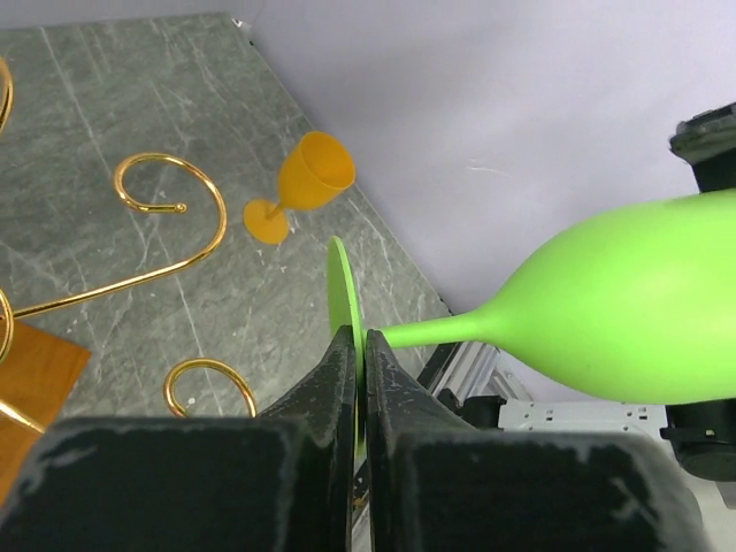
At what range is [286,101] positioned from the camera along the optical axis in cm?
80.4

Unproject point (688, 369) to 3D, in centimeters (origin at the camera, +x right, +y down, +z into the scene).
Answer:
(10.5, 3.0, 14.6)

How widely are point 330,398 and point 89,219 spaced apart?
0.533 m

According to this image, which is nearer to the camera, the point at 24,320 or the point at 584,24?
the point at 24,320

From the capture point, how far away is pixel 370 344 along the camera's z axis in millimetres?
123

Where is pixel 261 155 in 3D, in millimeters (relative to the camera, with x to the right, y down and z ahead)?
(-167, -196, 715)

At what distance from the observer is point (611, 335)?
0.149 meters

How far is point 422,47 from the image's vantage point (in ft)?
2.303

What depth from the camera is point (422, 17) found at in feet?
2.232

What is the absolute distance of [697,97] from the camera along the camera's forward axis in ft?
1.834

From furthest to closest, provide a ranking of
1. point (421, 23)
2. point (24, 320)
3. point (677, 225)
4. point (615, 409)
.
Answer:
1. point (421, 23)
2. point (615, 409)
3. point (24, 320)
4. point (677, 225)

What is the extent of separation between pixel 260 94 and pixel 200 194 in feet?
0.831

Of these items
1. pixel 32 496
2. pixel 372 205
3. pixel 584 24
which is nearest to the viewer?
pixel 32 496

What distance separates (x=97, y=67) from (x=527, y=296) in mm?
657

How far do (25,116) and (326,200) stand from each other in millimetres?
354

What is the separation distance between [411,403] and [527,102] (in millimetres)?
688

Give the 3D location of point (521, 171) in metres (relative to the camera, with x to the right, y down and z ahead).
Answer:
(0.247, -0.171, 0.718)

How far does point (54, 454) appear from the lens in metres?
0.032

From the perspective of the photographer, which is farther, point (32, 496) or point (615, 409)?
point (615, 409)

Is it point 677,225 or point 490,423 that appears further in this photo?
point 490,423

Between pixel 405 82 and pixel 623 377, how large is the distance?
27.16 inches

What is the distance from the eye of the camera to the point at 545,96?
2.120 ft

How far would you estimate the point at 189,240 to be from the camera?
1.900ft
